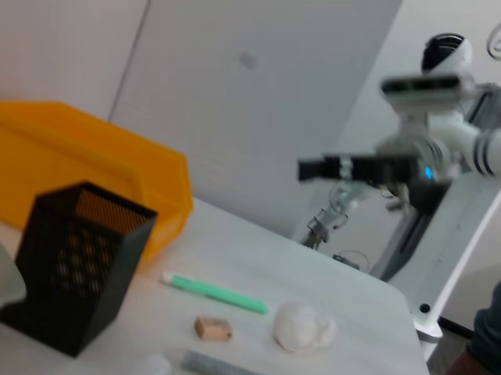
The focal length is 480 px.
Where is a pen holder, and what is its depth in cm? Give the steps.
Position in the image: (75, 274)
Endpoints: (41, 342), (103, 189)
Size in pixels = sqrt((103 - 41)^2 + (342 - 189)^2) = 165 px
Actual size ≈ 13.0 cm
Depth = focal length * actual size / size in pixels = 480 * 13.0 / 165 = 37.8 cm
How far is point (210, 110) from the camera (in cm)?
87.4
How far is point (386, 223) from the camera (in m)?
2.69
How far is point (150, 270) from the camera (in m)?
0.54
